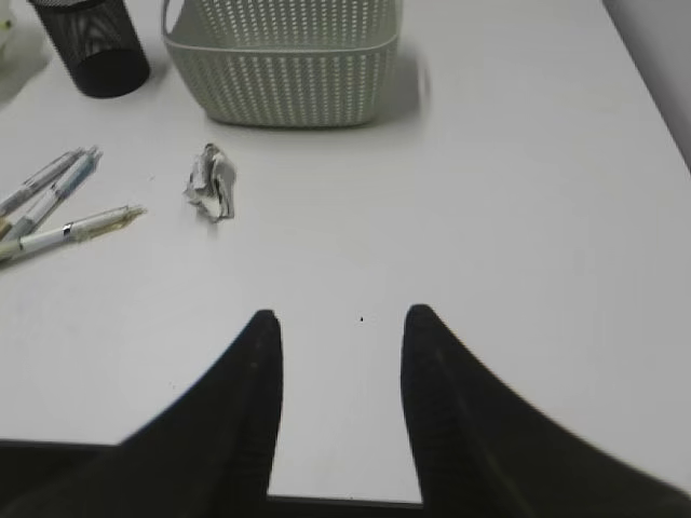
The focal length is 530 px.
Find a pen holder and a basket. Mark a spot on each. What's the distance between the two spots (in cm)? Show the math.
Pen holder: pixel (92, 32), depth ≈ 48.8 cm
Basket: pixel (288, 64), depth ≈ 43.0 cm
Difference in the image plane ≈ 19.2 cm
Depth difference = 48.8 − 43.0 = 5.8 cm
Distance = √(difference in the image plane² + depth difference²) = √(19.2² + 5.8²) = 20.1 cm
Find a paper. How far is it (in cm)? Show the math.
Pixel: (212, 178)
Edges: (208, 219), (212, 143)
Apparent span = √((212 − 208)² + (219 − 143)²) = 76 px
True span ≈ 6.3 cm
Depth = focal length × true span ÷ apparent span = 530 × 6.3 ÷ 76 = 43.9 cm
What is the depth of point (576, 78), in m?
0.530
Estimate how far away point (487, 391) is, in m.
0.084
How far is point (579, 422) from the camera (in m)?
0.329
